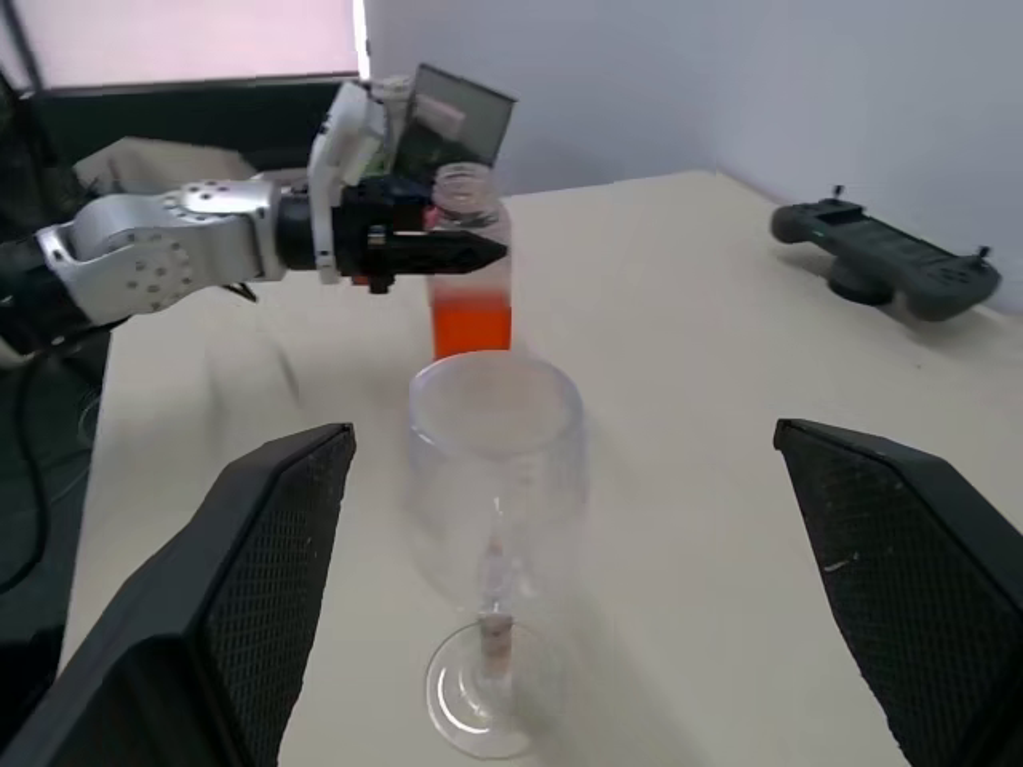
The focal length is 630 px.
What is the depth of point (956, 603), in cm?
6.4
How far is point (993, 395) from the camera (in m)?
0.492
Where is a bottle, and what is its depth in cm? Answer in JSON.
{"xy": [470, 304], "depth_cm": 43.5}
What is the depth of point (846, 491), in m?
0.085
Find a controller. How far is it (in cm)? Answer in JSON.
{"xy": [879, 259], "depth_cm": 57.1}
